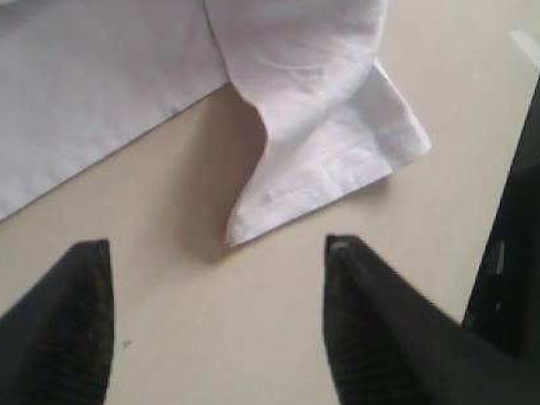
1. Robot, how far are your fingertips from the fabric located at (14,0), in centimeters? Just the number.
20.3
